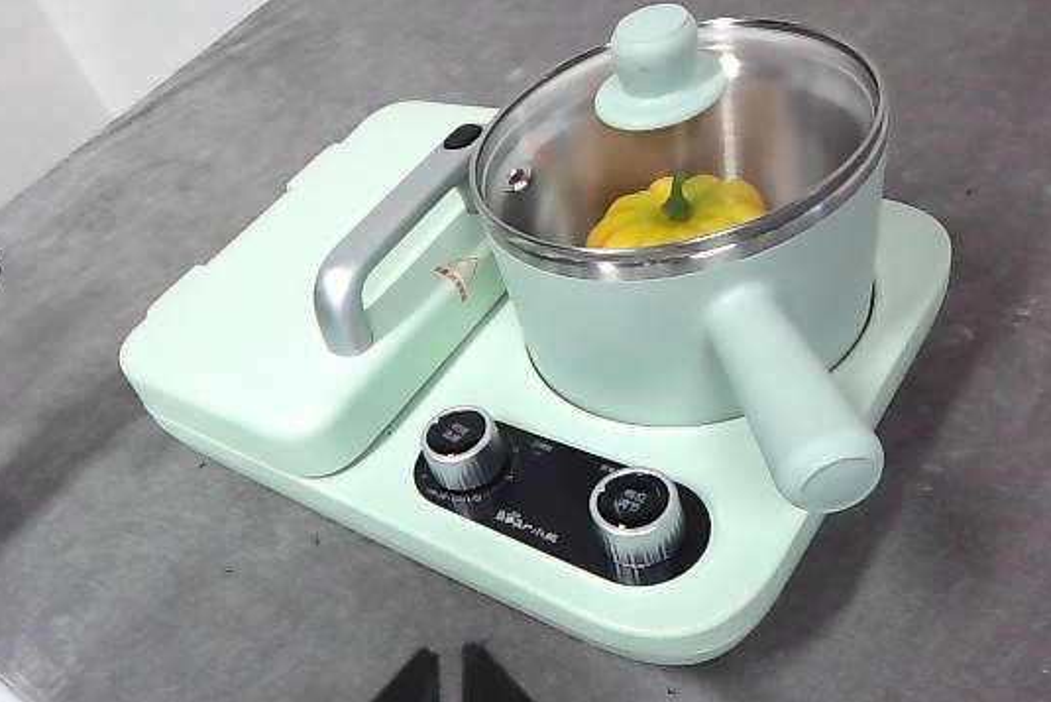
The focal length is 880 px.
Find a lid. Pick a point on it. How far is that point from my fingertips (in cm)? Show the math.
Where the fingertips would meet: at (453, 678), depth ≈ 12.3 cm
Lid: at (776, 105), depth ≈ 35.9 cm
Ahead = object depth − fingertip depth = 35.9 − 12.3 = 23.6 cm
Right of the fingertips ≈ 13.2 cm
Down from the fingertips ≈ -17.5 cm
Straight-line distance = √(ahead² + right² + down²) = √(23.6² + 13.2² + (-17.5)²) = 32.2 cm
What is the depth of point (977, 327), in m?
0.423
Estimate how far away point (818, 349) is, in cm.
34.9
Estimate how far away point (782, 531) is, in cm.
32.2
